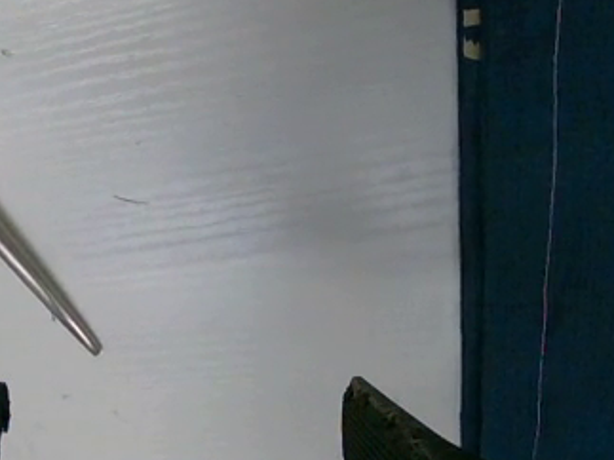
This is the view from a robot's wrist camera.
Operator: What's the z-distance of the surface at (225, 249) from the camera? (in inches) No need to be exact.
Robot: 10 in.
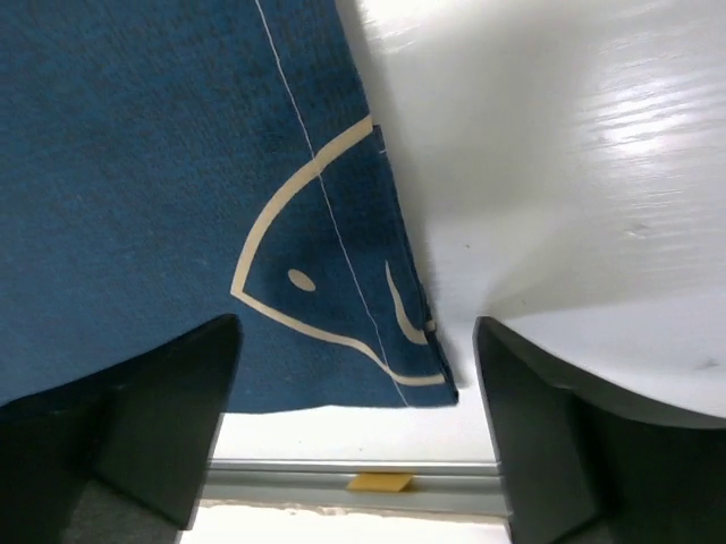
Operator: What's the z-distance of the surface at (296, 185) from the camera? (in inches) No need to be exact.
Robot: 5 in.
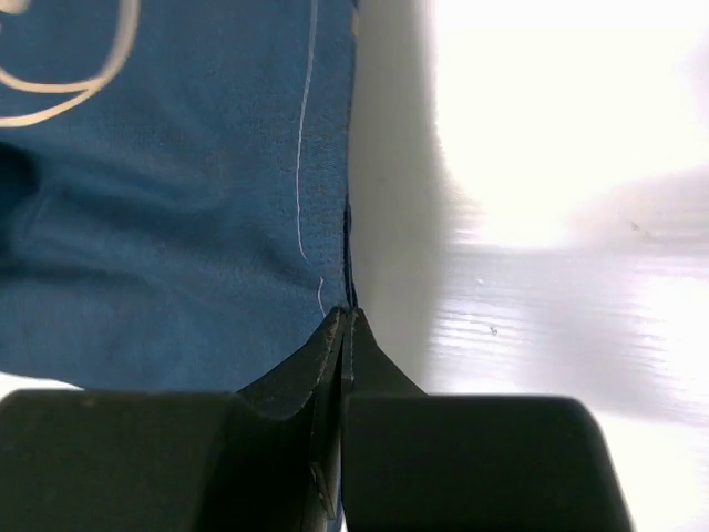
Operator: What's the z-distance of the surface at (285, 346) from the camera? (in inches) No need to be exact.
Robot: 9 in.
